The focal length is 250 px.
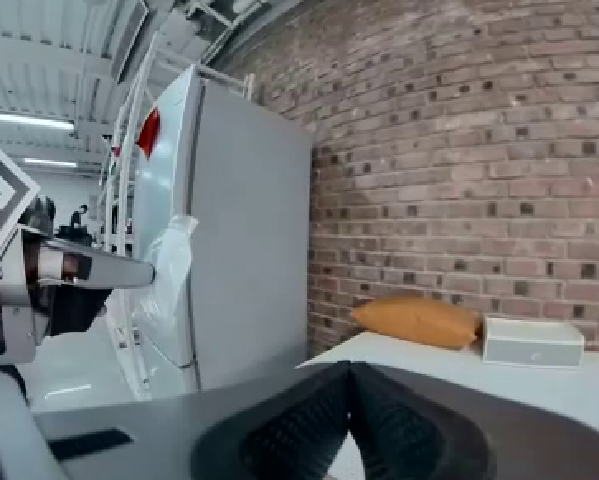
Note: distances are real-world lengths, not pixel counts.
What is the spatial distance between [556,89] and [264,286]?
115.3cm

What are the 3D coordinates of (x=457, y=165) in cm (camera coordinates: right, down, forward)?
(49.2, -24.1, 66.6)

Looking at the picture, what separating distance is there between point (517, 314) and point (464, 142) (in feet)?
1.850

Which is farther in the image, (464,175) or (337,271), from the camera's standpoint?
(337,271)

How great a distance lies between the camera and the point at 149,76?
113.6 cm

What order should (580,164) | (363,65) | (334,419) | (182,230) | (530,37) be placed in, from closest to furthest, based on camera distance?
(334,419)
(182,230)
(580,164)
(530,37)
(363,65)

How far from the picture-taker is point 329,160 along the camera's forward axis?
104.2cm

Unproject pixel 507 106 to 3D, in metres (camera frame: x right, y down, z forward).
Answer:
(0.616, -0.425, 0.541)

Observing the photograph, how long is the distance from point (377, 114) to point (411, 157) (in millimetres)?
244

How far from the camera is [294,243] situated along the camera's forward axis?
3.219 ft

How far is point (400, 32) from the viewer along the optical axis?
0.794 meters

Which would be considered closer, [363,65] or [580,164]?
[580,164]

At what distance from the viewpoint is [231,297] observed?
0.780m

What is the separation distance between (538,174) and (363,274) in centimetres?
68.4

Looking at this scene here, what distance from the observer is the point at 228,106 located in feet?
2.385

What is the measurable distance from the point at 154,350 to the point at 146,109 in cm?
149.4

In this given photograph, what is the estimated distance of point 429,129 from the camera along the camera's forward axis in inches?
28.67

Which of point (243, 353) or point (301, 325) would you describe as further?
point (301, 325)

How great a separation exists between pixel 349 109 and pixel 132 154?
960mm

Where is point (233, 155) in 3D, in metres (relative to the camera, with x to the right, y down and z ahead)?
(-0.208, -0.256, 0.761)

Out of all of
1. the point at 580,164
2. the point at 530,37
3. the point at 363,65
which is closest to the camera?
the point at 580,164

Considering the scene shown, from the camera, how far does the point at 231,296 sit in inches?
30.69

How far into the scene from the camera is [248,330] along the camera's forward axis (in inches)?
32.49
